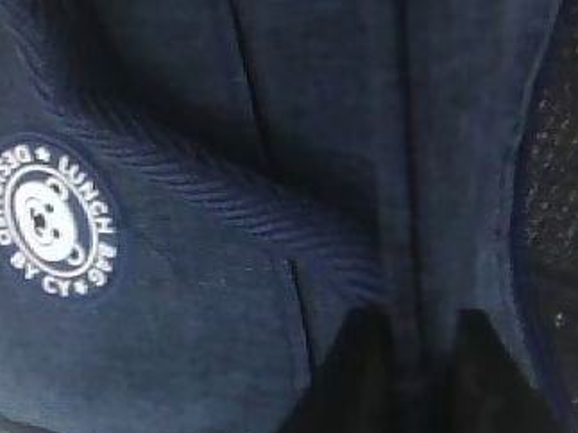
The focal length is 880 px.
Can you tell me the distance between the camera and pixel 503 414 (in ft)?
0.292

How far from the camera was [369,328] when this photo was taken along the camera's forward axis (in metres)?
0.110

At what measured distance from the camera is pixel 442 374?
0.327 ft

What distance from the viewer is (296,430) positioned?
89 mm
